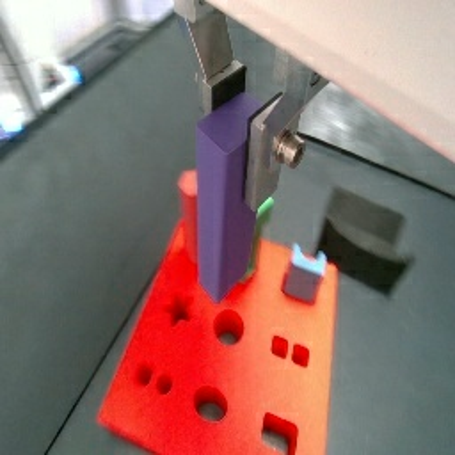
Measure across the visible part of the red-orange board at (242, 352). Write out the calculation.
True span ~ 23.1 cm
Edges: (134, 332), (330, 370)
Span in the image = sqrt((330 - 134)**2 + (370 - 332)**2) = 200 px
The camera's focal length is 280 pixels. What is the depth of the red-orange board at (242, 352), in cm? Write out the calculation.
Depth = focal length * true span / span in the image = 280 * 23.1 / 200 = 32.3 cm
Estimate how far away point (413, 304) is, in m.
0.413
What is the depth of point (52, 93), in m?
0.491
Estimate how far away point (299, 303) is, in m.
0.356
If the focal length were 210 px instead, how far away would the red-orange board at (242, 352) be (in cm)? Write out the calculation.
Depth = focal length * true span / span in the image = 210 * 23.1 / 200 = 24.3 cm
